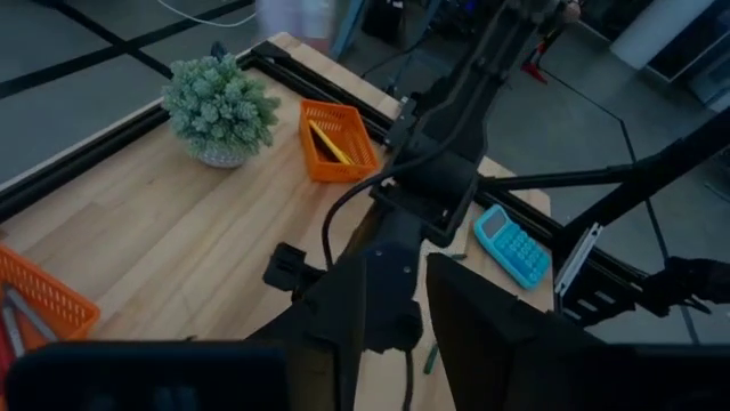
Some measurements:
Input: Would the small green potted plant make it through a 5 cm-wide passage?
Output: no
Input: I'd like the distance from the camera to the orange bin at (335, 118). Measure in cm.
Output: About 68.8 cm.
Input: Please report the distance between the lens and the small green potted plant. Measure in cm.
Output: The small green potted plant sits about 46.4 cm away.
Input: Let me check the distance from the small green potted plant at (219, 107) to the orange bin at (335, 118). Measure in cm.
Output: Best guess: 26.1 cm.
